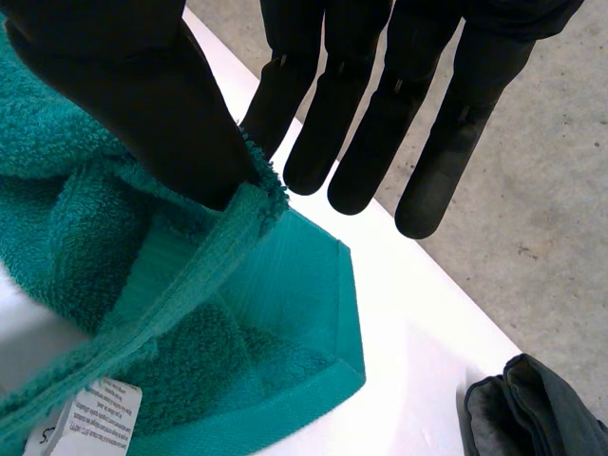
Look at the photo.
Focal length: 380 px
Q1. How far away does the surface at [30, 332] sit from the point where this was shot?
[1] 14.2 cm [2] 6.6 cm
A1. 1

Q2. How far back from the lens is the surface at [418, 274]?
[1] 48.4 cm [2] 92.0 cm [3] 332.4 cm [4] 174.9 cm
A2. 1

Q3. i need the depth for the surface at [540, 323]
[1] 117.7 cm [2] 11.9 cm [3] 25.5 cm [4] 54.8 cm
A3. 4

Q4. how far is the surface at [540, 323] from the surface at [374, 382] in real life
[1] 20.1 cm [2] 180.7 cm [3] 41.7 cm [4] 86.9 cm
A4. 3

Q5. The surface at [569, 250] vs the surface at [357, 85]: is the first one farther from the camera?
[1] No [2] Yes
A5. 2

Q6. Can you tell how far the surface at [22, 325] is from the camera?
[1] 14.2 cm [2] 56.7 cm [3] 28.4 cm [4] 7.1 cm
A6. 1

